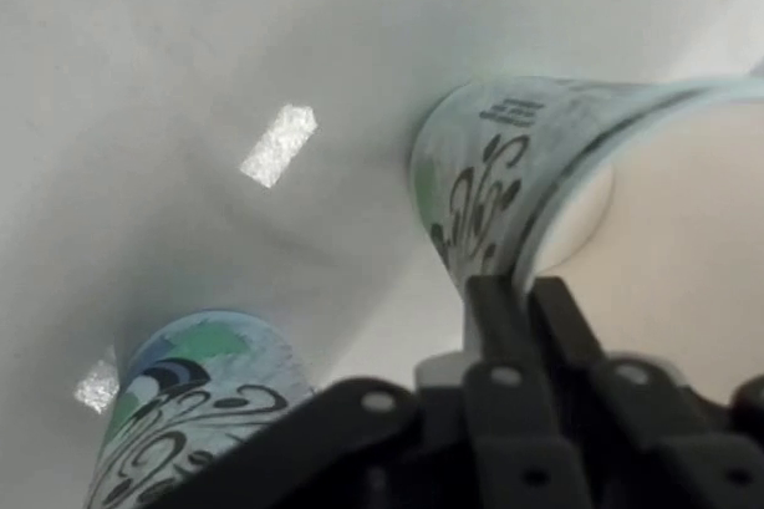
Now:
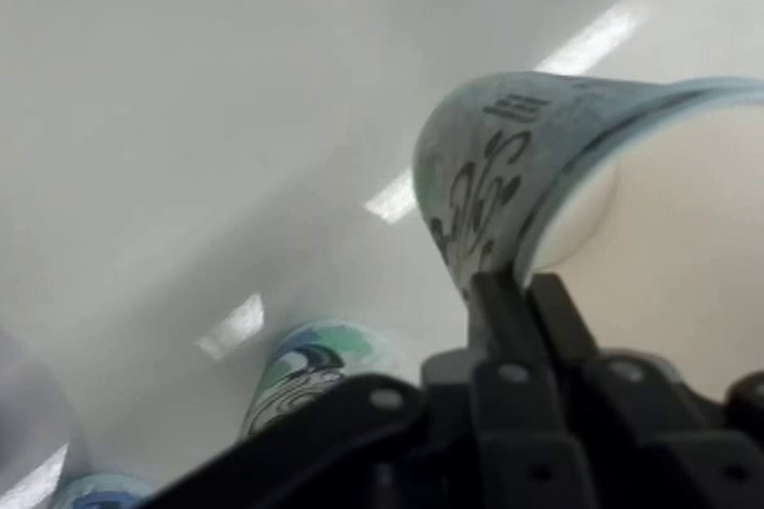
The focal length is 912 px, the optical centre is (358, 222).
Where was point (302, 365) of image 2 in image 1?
[153, 394]
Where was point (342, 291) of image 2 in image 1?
[193, 277]
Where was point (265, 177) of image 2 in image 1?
[39, 149]
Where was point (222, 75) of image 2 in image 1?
out of view
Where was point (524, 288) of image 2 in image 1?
on the gripper
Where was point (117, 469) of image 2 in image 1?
out of view
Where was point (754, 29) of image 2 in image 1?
out of view
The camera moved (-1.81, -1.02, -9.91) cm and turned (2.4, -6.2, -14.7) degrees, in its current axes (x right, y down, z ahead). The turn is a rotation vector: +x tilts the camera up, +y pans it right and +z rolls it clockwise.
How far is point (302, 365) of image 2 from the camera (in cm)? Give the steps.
In image 1: (153, 394)
Lens distortion: small
Without the rotation = (153, 394) rotated by (-2.4, 6.2, 14.7) degrees = (211, 385)
Disparity in x = 211 - 302 = -91 px
Pixels from centre = 211 - 358 = -147 px
Depth = (focal length * move right - pixels from centre * move ahead) / disparity = (912 * (-1.81) - (-147) * (-9.91)) / (-91) = (-1650.72 - 1456.77) / (-91) = -3107.49 / (-91) = 34.1 cm
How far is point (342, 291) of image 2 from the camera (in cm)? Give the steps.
In image 1: (193, 277)
Lens distortion: small
Without the rotation = (193, 277) rotated by (-2.4, 6.2, 14.7) degrees = (279, 283)
Disparity in x = 279 - 342 = -63 px
Pixels from centre = 279 - 358 = -79 px
Depth = (focal length * move right - pixels from centre * move ahead) / disparity = (912 * (-1.81) - (-79) * (-9.91)) / (-63) = (-1650.72 - 782.89) / (-63) = -2433.61 / (-63) = 38.6 cm
